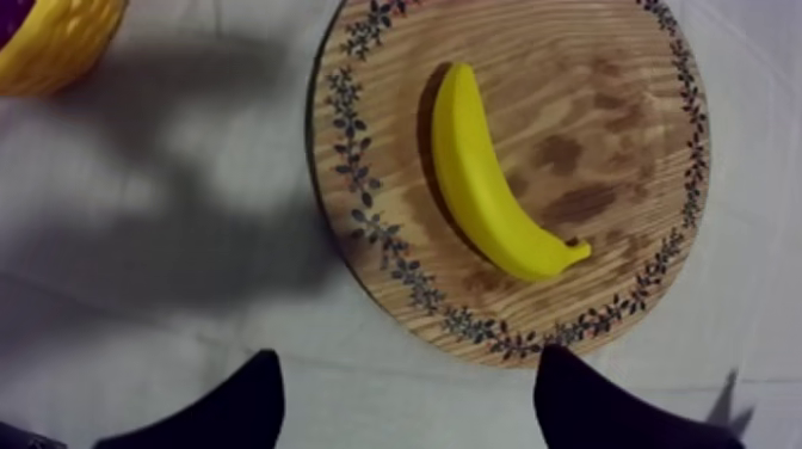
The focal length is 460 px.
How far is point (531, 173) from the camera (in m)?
0.309
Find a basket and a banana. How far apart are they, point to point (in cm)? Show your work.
Basket: pixel (55, 43), depth: about 15.1 cm
Banana: pixel (483, 179), depth: about 26.7 cm
Gap in the image plane: about 21.0 cm
Depth gap = 26.7 - 15.1 = 11.6 cm
Total distance = sqrt(gap in the image plane^2 + depth gap^2) = sqrt(21.0^2 + 11.6^2) = 24.0 cm
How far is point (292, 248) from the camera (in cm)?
27.9
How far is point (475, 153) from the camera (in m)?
0.266
